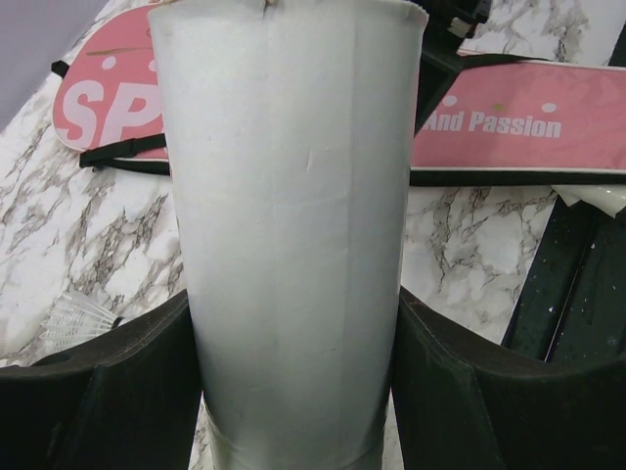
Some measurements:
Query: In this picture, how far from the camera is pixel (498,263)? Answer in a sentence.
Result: Pixel (498,263) sits 0.334 metres from the camera.
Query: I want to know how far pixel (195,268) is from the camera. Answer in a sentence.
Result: From the lens, pixel (195,268) is about 0.091 metres away.
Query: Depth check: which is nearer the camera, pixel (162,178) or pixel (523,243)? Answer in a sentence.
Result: From the camera's viewpoint, the closer of pixel (162,178) and pixel (523,243) is pixel (523,243).
